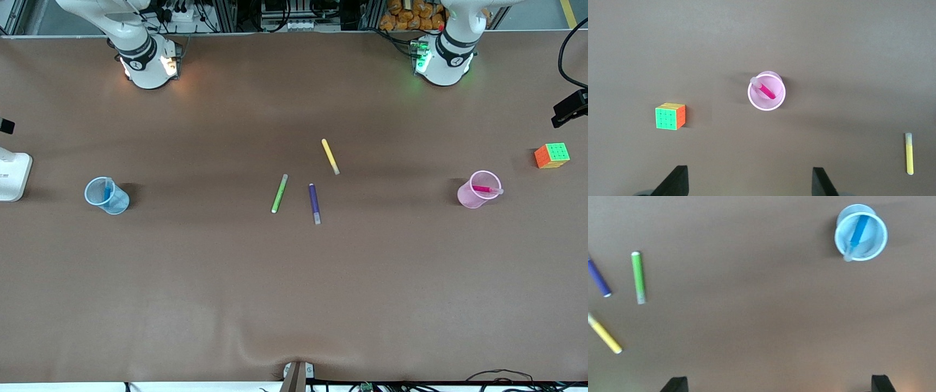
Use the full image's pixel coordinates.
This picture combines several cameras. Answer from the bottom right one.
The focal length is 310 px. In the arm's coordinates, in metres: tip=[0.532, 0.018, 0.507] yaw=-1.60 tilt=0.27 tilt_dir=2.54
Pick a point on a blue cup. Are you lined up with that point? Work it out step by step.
Blue cup: pixel (882, 239)
Spot straight below the gripper: (829, 213)
Error right in the picture ~ 0.100 m
Error up in the picture ~ -0.031 m
Picture right, in the arm's axes = (cos(yaw), sin(yaw)) = (cos(-1.60), sin(-1.60)) = (-0.029, -1.000)
Picture up, in the arm's axes = (-sin(yaw), cos(yaw)) = (1.000, -0.029)
Move = error right * picture right + error up * picture up = 0.100 * (-0.029, -1.000) + (-0.031) * (1.000, -0.029) = (-0.034, -0.099) m
New position = tip + move = (0.532, 0.018) + (-0.034, -0.099) = (0.498, -0.081) m
Length of the move = sqrt((-0.034)**2 + (-0.099)**2) = 0.105 m
Lined up (within 0.02 m)? 0.105 >= 0.02, so no
